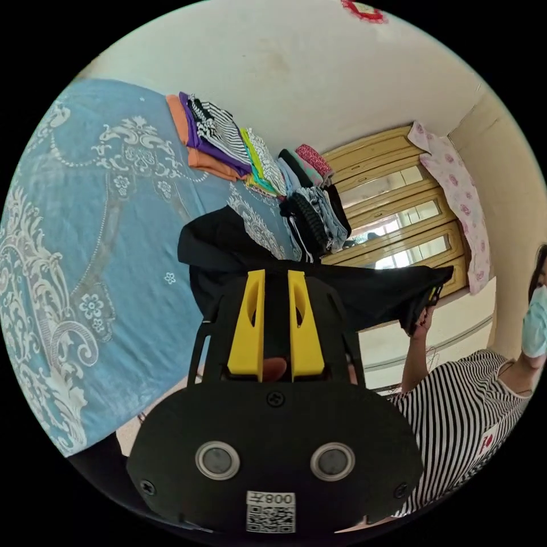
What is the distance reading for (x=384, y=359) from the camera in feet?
5.073

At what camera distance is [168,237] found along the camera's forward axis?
0.296 m

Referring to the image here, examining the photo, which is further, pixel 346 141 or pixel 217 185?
pixel 346 141

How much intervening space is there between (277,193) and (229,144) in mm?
457

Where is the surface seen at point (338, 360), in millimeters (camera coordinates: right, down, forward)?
(29, 37, 64)

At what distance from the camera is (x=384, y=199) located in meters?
1.248

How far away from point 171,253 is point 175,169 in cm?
27.9

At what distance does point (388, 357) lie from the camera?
1.526 metres

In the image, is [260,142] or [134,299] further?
[260,142]

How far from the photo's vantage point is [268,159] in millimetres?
712

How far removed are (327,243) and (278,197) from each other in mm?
475

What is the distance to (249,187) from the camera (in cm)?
73.5

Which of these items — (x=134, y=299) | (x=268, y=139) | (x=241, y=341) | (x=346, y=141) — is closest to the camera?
(x=241, y=341)

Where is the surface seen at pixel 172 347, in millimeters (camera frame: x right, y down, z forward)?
(-186, 123, 237)

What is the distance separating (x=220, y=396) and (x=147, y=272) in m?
0.296

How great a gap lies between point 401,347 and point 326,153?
7.690 feet

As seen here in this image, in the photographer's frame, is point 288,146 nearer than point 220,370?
No

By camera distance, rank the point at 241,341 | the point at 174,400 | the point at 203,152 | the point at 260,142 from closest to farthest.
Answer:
the point at 174,400 → the point at 241,341 → the point at 203,152 → the point at 260,142

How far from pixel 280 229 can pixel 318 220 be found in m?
0.239

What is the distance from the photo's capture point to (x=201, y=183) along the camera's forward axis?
0.432 metres

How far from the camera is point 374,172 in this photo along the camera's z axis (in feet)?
3.890

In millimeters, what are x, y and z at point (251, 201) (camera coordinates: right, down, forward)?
(-116, -367, 705)

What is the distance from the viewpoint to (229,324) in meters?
0.079
